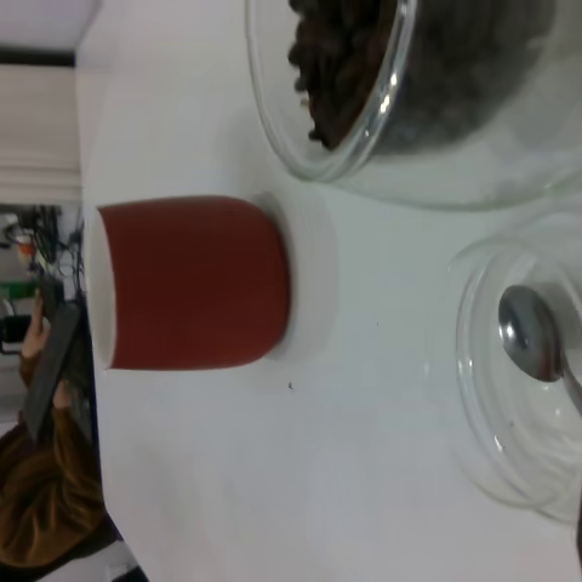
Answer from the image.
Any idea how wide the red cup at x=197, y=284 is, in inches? 4.3 in
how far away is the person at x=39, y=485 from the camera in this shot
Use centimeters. 197.9 cm
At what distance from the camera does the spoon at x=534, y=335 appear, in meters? 0.211 m
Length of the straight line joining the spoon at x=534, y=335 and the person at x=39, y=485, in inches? 81.0 in
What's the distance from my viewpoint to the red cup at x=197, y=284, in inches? 13.9 in
